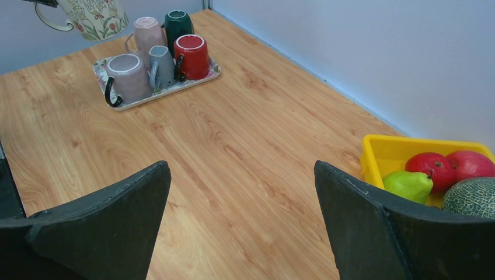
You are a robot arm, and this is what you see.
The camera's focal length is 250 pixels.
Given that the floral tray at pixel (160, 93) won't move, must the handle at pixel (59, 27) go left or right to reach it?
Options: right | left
right
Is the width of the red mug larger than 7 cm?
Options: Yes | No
Yes
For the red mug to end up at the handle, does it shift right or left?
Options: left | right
left
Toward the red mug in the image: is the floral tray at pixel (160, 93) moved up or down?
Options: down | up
up
